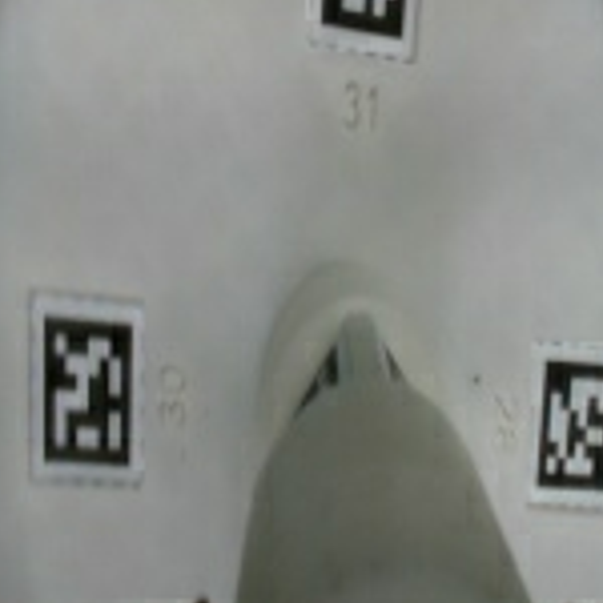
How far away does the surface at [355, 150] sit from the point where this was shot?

The distance from the camera to the surface at [355, 150] is 0.154 m.

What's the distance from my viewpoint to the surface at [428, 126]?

The range from the camera to the surface at [428, 126] is 0.155 m.

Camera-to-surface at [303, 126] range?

In this image, the depth of the surface at [303, 126] is roughly 0.153 m.

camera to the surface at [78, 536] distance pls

The surface at [78, 536] appears at a camera distance of 0.162 m.

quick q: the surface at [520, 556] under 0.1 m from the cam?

No.

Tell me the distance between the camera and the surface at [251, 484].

The camera sees the surface at [251, 484] at a depth of 0.162 m.

